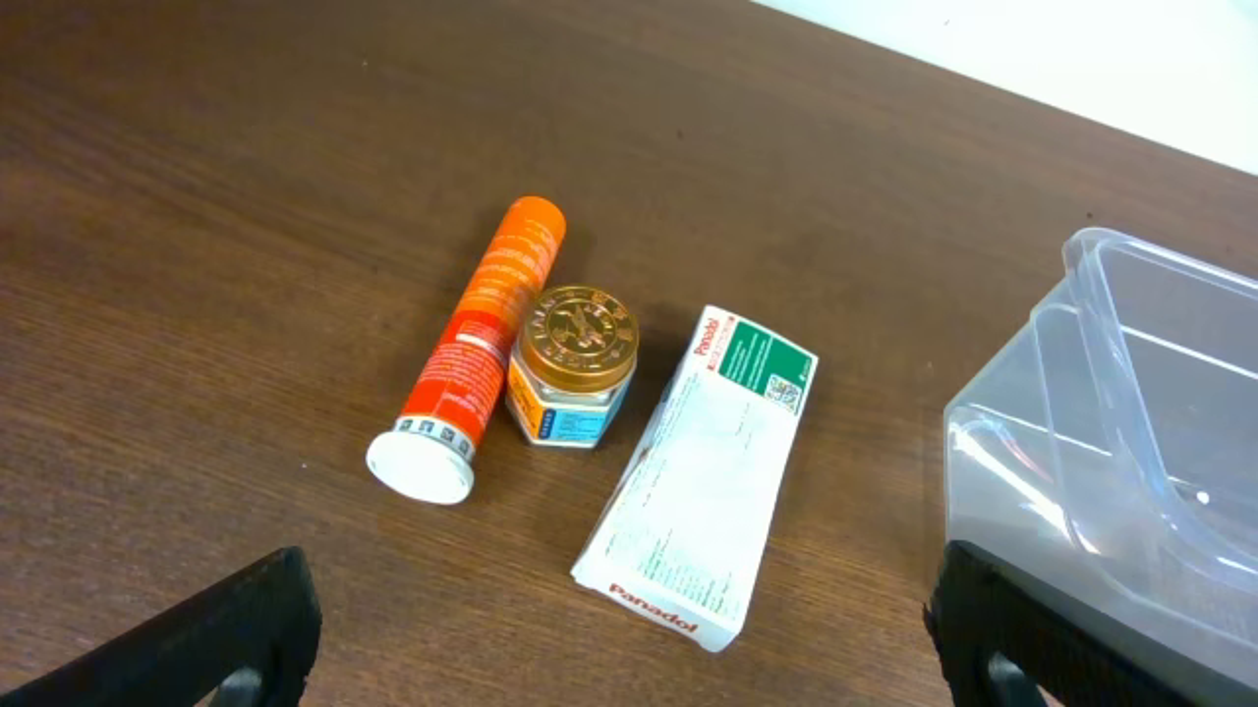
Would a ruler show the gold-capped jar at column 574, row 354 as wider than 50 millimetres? Nope
